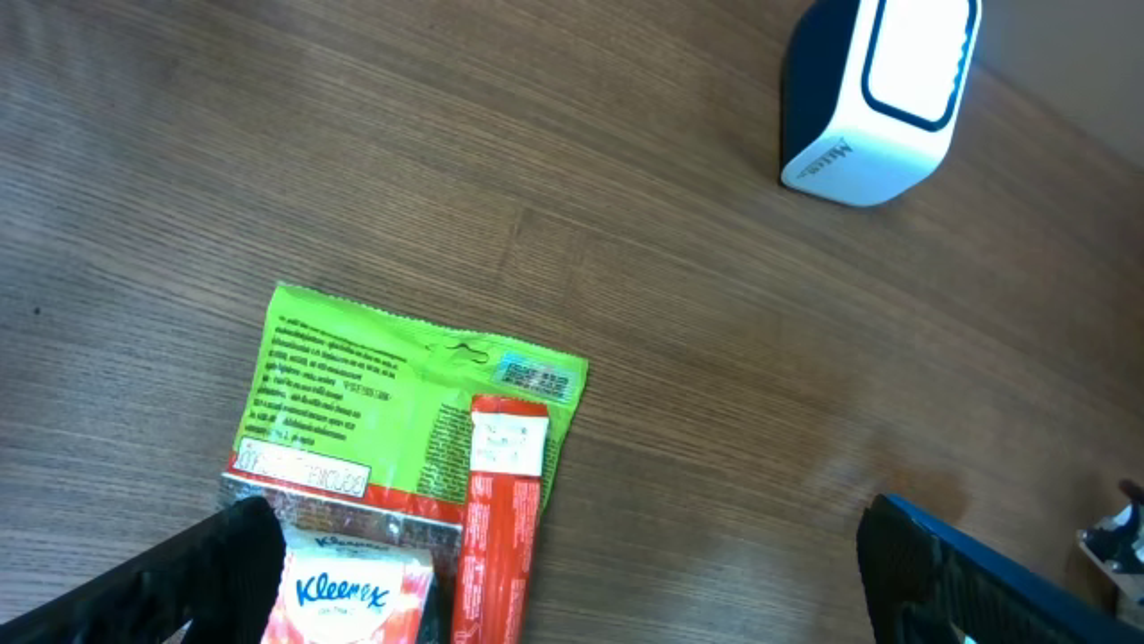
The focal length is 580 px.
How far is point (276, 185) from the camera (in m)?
0.255
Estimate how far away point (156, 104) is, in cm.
24.3
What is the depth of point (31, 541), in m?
0.203
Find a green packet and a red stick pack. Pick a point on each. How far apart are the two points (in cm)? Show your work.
Green packet: pixel (354, 428), depth ≈ 22.8 cm
Red stick pack: pixel (510, 421), depth ≈ 24.6 cm
Gap across the image ≈ 5.9 cm
Depth gap = 24.6 - 22.8 = 1.8 cm
Straight-line distance = sqrt(gap across the image^2 + depth gap^2) = sqrt(5.9^2 + 1.8^2) = 6.2 cm
